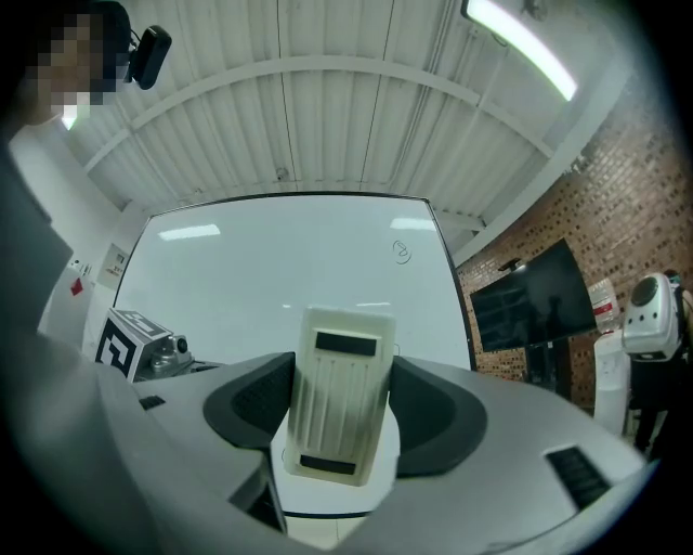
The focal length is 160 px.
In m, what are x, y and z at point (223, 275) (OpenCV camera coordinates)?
(-0.304, 0.005, 0.355)

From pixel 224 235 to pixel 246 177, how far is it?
1.540 m

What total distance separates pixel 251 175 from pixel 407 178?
1664 mm

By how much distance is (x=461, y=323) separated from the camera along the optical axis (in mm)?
346

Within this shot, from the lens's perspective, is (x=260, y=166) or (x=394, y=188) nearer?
(x=260, y=166)

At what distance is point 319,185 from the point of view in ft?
5.418

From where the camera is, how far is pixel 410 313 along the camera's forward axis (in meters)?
0.351

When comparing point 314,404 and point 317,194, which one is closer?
point 314,404

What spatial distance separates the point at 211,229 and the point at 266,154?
1.339 meters

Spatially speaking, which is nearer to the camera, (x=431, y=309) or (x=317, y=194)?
(x=431, y=309)

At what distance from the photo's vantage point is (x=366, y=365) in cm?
8.2

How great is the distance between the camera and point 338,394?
0.079m

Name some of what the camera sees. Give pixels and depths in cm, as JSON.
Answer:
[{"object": "cream ribbed plastic eraser", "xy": [340, 405], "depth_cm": 7.7}]

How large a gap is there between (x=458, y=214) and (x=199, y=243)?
2.788 meters

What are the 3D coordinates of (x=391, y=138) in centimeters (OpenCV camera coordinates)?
(41.4, -120.7, 118.1)

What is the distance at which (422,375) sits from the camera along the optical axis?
6.4 cm

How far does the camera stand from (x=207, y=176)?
1.301 metres

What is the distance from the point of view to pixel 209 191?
4.851 ft
